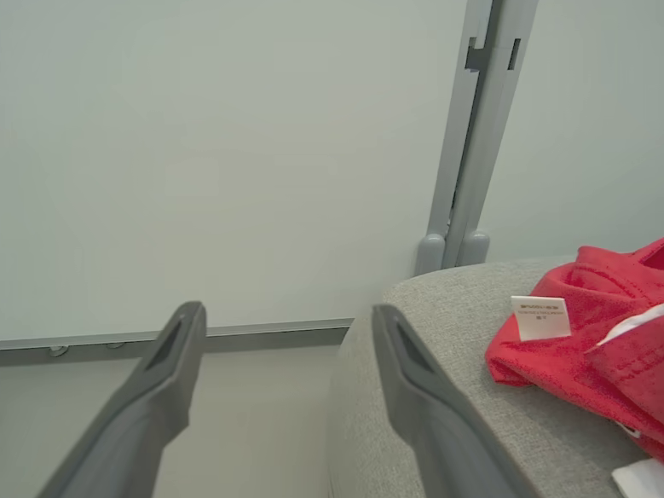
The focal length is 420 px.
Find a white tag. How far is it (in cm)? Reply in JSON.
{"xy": [539, 317], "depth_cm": 23.4}
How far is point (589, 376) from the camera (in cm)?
20.3
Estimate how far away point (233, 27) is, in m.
0.470
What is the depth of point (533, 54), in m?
0.497
